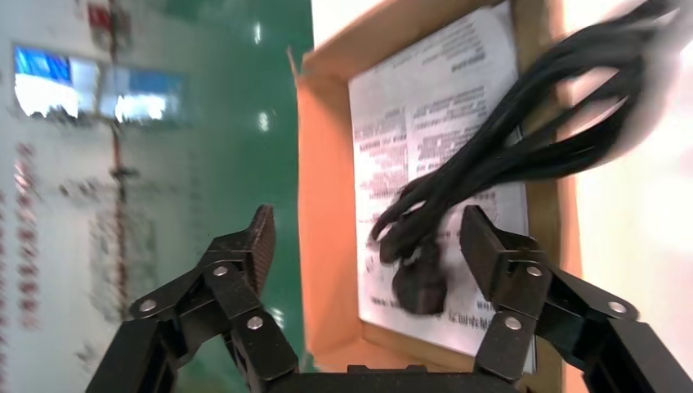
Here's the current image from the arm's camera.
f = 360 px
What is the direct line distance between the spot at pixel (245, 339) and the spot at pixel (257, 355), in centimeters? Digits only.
0.6
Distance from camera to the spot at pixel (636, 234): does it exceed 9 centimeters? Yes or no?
yes
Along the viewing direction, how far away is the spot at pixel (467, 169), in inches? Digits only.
7.1
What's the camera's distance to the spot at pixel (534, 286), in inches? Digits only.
4.1
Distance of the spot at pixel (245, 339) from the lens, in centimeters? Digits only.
8.3
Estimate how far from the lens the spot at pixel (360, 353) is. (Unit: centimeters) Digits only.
28.7
